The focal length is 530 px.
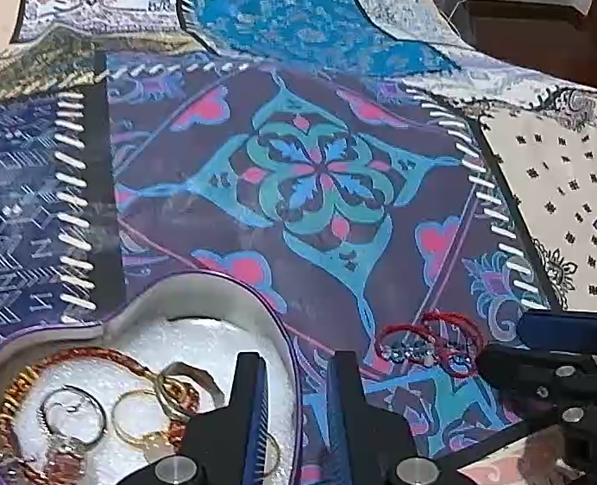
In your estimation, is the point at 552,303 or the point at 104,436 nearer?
the point at 104,436

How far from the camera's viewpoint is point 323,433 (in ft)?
0.583

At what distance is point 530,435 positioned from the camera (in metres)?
0.189

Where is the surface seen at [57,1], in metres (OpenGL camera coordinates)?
(-0.245, 0.243, -0.458)

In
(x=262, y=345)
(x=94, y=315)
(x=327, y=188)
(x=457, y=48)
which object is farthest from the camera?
(x=457, y=48)

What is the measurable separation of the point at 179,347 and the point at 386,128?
0.556ft

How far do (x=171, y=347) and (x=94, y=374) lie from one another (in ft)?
0.089

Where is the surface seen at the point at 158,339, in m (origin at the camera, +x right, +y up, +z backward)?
(-0.046, -0.032, -0.168)

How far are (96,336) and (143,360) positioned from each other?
0.057ft

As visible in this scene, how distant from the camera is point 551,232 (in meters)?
0.265

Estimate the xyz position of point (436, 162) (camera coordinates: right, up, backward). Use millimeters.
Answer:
(71, 41, -266)

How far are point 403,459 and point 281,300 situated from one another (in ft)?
0.426

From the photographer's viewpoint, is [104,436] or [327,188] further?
[327,188]

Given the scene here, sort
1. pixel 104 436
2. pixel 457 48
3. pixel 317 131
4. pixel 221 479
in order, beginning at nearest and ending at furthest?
pixel 221 479, pixel 104 436, pixel 317 131, pixel 457 48

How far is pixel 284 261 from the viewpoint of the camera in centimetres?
22.1

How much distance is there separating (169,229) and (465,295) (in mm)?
133

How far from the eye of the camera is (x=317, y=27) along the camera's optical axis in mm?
541

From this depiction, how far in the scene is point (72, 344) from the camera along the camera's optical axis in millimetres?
159

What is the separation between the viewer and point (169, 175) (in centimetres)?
22.9

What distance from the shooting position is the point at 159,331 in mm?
171

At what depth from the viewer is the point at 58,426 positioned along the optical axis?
140mm

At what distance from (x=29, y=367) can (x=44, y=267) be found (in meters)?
0.058
